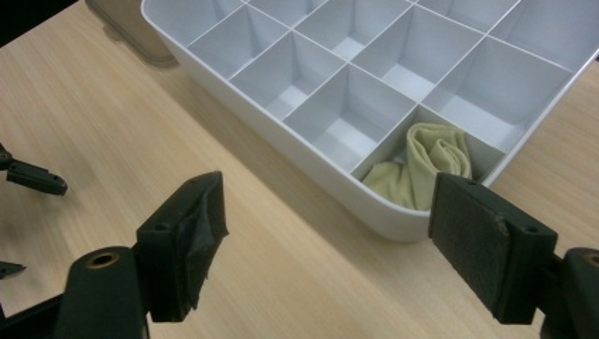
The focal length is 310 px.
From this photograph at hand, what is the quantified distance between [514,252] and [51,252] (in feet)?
1.068

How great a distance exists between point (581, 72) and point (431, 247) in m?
0.133

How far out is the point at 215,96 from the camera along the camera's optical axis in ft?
0.968

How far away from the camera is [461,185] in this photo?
8.5cm

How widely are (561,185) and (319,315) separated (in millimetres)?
196

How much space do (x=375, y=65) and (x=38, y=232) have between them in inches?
12.93

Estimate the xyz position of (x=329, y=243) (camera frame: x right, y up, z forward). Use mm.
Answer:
(23, -55, 227)

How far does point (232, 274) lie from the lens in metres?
0.227

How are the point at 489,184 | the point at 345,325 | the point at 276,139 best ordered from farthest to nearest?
the point at 276,139, the point at 345,325, the point at 489,184

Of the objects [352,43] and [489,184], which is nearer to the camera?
[489,184]

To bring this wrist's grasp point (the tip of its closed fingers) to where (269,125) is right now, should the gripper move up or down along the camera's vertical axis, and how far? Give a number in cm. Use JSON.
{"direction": "up", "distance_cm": 3.6}

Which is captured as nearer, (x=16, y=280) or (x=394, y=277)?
(x=394, y=277)

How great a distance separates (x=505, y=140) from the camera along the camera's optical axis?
0.784ft

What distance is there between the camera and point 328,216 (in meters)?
0.236

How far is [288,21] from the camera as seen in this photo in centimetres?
33.3

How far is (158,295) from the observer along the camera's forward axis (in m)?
0.068

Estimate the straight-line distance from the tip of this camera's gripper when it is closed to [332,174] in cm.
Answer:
6.7

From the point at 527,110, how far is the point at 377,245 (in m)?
0.154

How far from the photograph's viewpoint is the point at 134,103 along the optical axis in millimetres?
325

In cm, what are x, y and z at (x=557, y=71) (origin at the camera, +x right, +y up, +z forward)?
(16.8, 6.4, 19.9)

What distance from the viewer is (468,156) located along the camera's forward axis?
0.191 meters

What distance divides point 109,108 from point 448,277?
356mm

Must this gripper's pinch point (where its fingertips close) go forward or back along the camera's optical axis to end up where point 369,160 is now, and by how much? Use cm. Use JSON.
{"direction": "forward", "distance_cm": 9.0}

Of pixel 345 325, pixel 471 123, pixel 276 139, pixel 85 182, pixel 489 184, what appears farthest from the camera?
pixel 85 182

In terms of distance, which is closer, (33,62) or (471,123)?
(471,123)

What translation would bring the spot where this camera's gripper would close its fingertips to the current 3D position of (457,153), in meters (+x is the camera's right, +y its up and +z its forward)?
(0.087, 0.016, 0.073)

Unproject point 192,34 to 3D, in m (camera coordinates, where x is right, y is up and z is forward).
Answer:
(-0.110, 0.140, 0.318)
